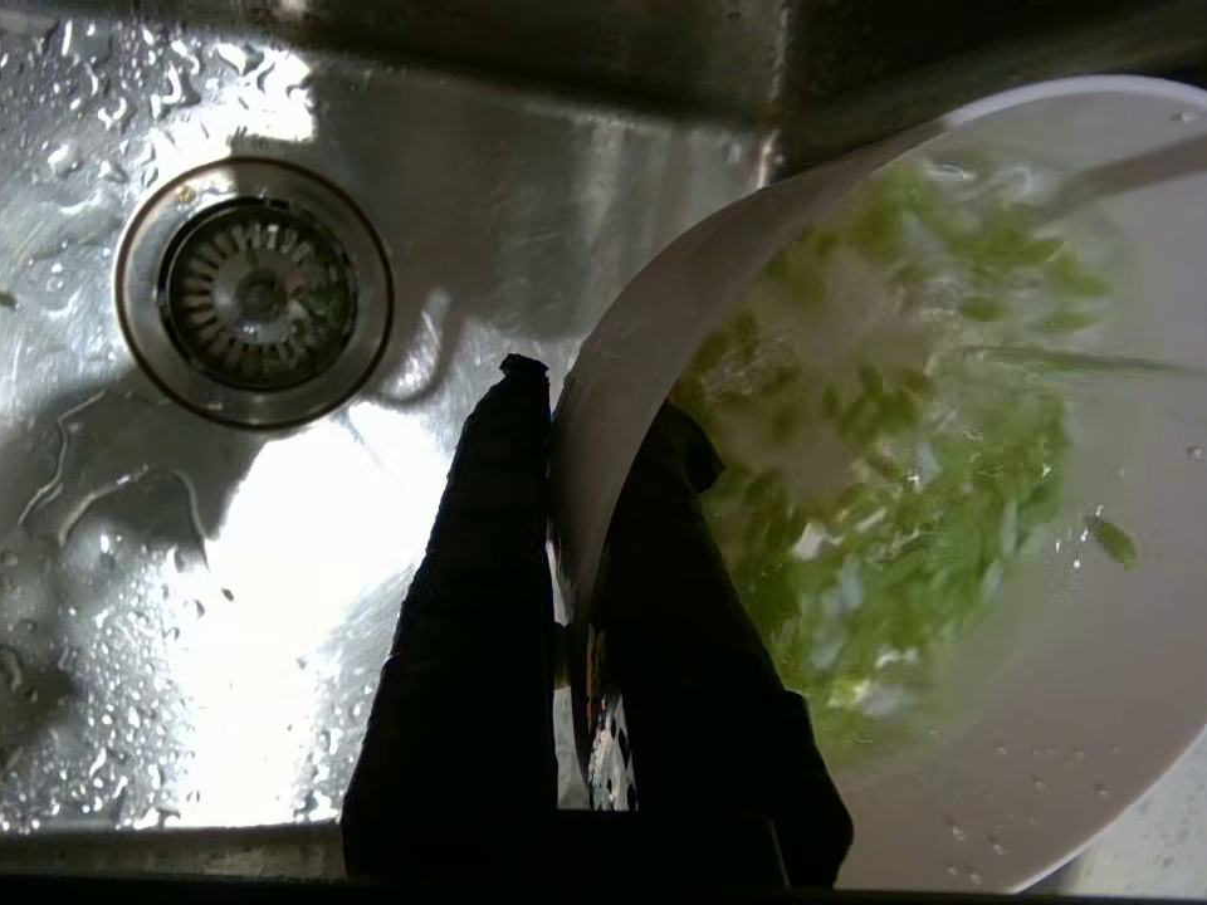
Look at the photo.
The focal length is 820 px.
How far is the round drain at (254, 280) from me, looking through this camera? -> Around 36.1 cm.
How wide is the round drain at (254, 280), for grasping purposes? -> That'd be about 11.6 cm.
